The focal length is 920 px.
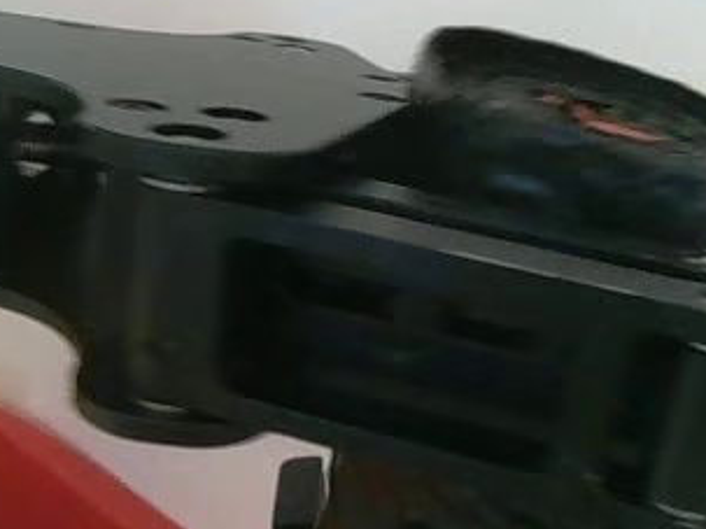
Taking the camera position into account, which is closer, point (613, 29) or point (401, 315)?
point (401, 315)

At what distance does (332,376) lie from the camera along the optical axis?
8.7cm

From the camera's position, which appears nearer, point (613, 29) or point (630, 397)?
point (630, 397)

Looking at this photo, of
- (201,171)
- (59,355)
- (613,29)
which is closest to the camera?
(201,171)

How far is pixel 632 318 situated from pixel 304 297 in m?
0.03

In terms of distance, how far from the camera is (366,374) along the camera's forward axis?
0.09m

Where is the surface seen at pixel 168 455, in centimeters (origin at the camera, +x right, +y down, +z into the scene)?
(-7.0, 7.3, 35.2)

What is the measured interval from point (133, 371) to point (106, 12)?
262 millimetres

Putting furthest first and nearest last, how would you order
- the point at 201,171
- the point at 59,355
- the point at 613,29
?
the point at 59,355
the point at 613,29
the point at 201,171

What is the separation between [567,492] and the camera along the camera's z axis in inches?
3.29

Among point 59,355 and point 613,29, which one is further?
point 59,355

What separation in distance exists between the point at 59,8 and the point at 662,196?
10.97 inches

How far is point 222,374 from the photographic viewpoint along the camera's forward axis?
7.6 cm

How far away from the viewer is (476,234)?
88mm

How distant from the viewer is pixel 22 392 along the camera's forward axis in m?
0.38

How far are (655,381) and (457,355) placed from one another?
0.059ft

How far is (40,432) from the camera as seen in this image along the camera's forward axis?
0.37 m

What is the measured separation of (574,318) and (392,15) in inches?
7.92

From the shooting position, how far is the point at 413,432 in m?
0.09

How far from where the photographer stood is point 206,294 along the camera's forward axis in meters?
0.07

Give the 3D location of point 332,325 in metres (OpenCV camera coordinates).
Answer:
(-0.002, 0.006, 0.086)

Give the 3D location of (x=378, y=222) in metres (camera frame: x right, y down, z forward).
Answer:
(0.002, -0.004, 0.085)
